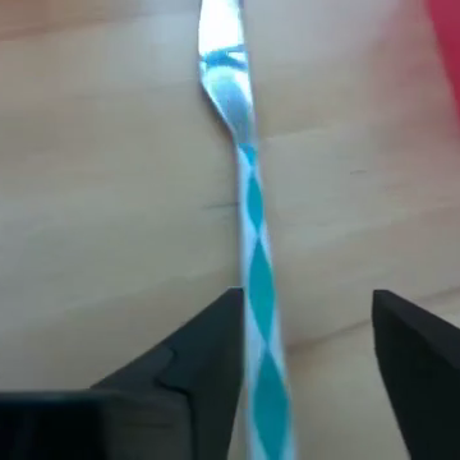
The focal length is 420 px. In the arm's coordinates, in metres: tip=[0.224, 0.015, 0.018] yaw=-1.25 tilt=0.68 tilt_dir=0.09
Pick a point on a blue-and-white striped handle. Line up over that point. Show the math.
Blue-and-white striped handle: at (257, 261)
Where the gripper would land: (285, 318)
Offset right in the image ≈ -0.010 m
Offset up in the image ≈ 0.019 m
Image right, in the arm's axes = (cos(yaw), sin(yaw)) = (cos(-1.25), sin(-1.25)) = (0.315, -0.949)
Image up, in the arm's axes = (-sin(yaw), cos(yaw)) = (0.949, 0.315)
Move = offset right × image right + offset up × image up = -0.010 × (0.315, -0.949) + 0.019 × (0.949, 0.315) = (0.015, 0.015) m
New position = tip + move = (0.224, 0.015) + (0.015, 0.015) = (0.239, 0.030) m
Distance to move = √(0.015² + 0.015²) = 0.021 m
Lined up to begin with (within 0.02 m)? 0.021 ≥ 0.02, so no
